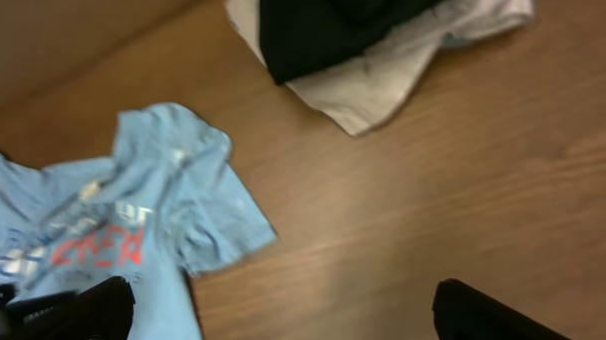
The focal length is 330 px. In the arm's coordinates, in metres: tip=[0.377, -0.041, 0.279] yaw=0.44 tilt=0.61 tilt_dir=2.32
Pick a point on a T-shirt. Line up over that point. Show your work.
T-shirt: pixel (143, 214)
Spot straight below the gripper: (336, 244)
Offset right in the image ≈ -0.257 m
Offset up in the image ≈ 0.035 m
Image right, in the arm's axes = (cos(yaw), sin(yaw)) = (cos(0.44), sin(0.44)) = (0.905, 0.426)
Image up, in the arm's axes = (-sin(yaw), cos(yaw)) = (-0.426, 0.905)
Move = offset right * image right + offset up * image up = -0.257 * (0.905, 0.426) + 0.035 * (-0.426, 0.905) = (-0.247, -0.078) m
Goal = tip + move = (0.377, -0.041) + (-0.247, -0.078) = (0.130, -0.119) m
Length of the move = sqrt((-0.247)^2 + (-0.078)^2) = 0.259 m
Lined up before moving (within 0.02 m)? 0.259 >= 0.02, so no
